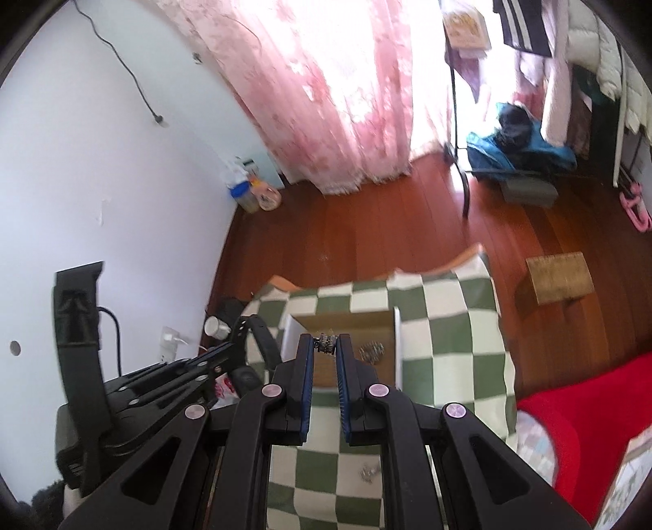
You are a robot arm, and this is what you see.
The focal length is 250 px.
What's the camera depth reading for the surface at <453, 276> in centimetres? Roughly is fine. Just the number.
Answer:
46
The surface at <266, 135> vs the surface at <501, 455>: is the first one nearer the camera? Return a boolean.
Answer:
False
In this picture, how far from the camera is the surface at <382, 272> in centimetres? Roughly is fine. Just the number.
Answer:
101
What distance separates the surface at <396, 220> from the camera in centimetres? Roughly is fine. Just the number.
Answer:
111
does the surface at <370, 482> sit closer to the lens than the surface at <188, 257> does
Return a boolean.
Answer:
True
